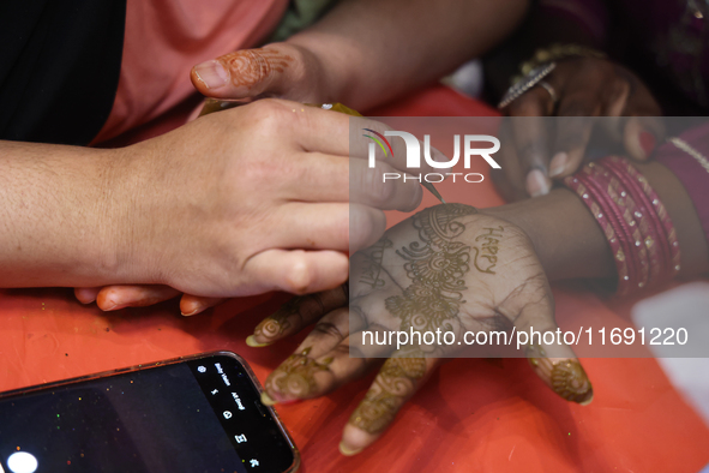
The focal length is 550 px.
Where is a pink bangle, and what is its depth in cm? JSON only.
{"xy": [646, 223], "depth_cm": 25.3}
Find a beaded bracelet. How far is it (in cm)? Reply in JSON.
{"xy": [630, 222], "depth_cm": 25.2}
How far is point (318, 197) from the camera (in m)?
0.204
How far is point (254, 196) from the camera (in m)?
0.195
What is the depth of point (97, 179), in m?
0.217
